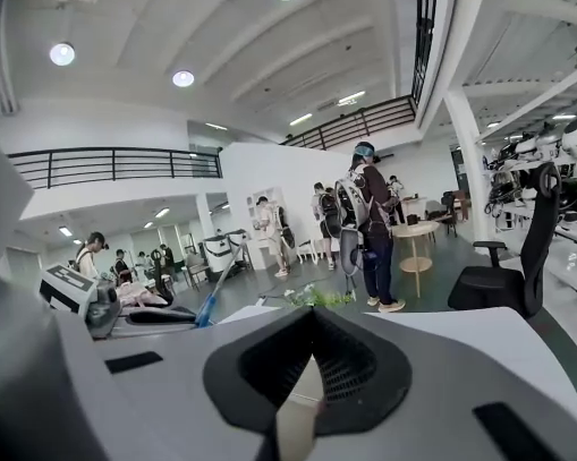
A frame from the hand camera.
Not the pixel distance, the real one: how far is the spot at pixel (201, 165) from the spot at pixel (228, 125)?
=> About 7.3 feet, straight-line.
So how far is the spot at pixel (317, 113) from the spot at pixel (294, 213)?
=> The distance is about 20.2 feet.
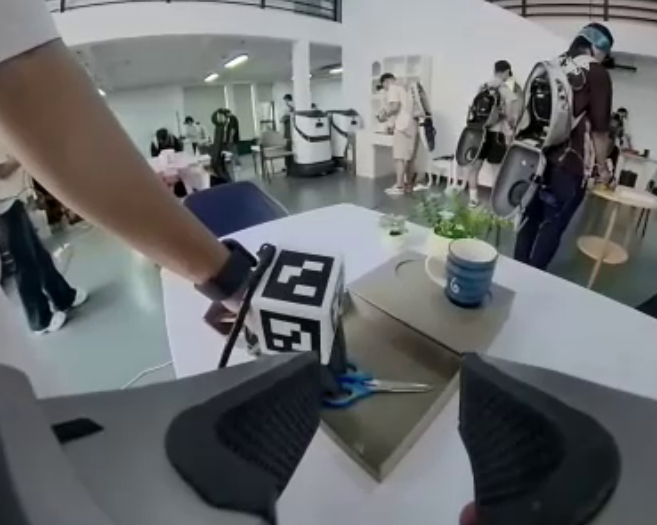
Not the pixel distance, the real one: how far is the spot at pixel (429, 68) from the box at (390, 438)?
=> About 13.7 feet, straight-line.
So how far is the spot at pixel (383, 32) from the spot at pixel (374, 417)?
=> The distance is about 16.1 feet.
